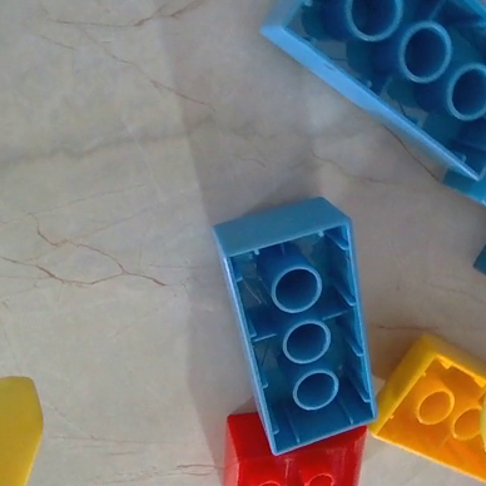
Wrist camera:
After mirroring the image top-to-bottom, which would appear higher, the bigger blue lego near (287,256) or the red lego near (312,479)?
the red lego
Sweeping a ruler's edge top-to-bottom across the picture, which object does it meet first, the red lego near (312,479) or the bigger blue lego near (287,256)?
the bigger blue lego
